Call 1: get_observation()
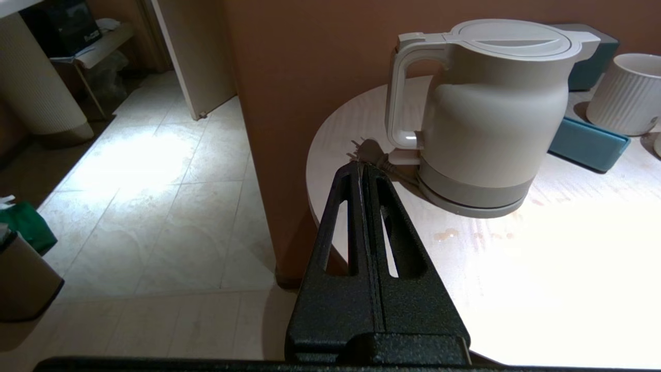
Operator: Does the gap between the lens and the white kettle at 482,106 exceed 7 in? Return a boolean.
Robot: true
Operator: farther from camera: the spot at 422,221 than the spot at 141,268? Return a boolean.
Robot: false
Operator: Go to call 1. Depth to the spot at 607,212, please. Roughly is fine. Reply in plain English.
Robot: Around 15 in.
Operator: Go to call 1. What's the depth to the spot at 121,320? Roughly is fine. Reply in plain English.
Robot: Depth: 46 in.
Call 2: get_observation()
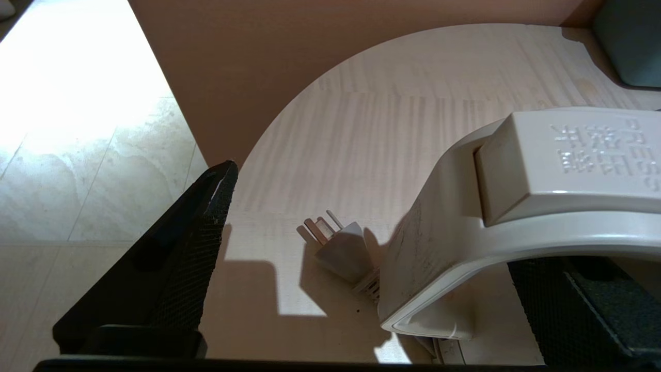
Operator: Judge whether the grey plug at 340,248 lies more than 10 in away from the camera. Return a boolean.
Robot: false
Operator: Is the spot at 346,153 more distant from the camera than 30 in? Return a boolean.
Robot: false
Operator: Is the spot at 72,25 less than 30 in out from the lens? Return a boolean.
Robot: false
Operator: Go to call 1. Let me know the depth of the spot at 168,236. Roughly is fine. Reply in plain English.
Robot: Somewhere near 57 in.
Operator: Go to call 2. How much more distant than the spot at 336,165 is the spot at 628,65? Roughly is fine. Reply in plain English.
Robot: Something like 3 in.
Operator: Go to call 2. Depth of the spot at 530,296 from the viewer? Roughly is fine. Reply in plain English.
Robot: Roughly 4 in.
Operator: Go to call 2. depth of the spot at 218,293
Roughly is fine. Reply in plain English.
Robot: It's about 9 in away.
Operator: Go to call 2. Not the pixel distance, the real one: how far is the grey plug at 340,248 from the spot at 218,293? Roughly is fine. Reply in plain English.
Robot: 3 in or so.
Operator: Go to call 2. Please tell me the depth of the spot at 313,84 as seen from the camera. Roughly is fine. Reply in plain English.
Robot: Around 12 in.
